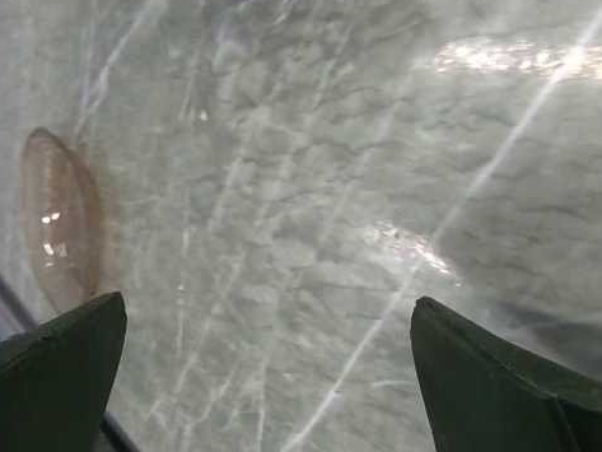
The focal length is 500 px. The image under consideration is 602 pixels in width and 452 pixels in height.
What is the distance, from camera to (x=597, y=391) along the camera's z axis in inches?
3.14

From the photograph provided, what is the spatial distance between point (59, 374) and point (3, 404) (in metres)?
0.02

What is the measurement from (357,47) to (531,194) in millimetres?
82

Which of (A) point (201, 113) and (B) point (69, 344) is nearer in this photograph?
(B) point (69, 344)

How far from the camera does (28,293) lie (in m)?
0.53

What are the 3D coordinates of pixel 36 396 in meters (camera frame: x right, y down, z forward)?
(-0.052, 0.034, 0.095)

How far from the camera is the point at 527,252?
0.492ft

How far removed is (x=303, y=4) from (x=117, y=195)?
201mm

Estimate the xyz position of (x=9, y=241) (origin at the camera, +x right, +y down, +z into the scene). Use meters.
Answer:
(-0.336, 0.017, 0.561)

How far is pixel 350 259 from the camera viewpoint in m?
0.20

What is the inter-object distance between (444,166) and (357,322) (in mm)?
72

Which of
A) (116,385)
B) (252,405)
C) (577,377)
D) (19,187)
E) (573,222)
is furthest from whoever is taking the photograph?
(19,187)

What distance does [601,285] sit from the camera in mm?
137

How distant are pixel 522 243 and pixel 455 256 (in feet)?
0.07

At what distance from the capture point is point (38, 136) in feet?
1.30

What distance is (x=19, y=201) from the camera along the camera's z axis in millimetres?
512

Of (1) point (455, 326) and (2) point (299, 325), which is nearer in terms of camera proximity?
(1) point (455, 326)

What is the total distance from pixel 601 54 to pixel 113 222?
30.5cm

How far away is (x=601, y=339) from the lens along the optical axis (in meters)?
0.14

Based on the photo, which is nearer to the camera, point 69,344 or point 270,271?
point 69,344

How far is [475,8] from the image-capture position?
0.504 ft

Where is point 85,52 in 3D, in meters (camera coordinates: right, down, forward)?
(-0.153, -0.123, 0.353)

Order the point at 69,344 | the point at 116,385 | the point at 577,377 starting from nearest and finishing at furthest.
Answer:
the point at 577,377, the point at 69,344, the point at 116,385
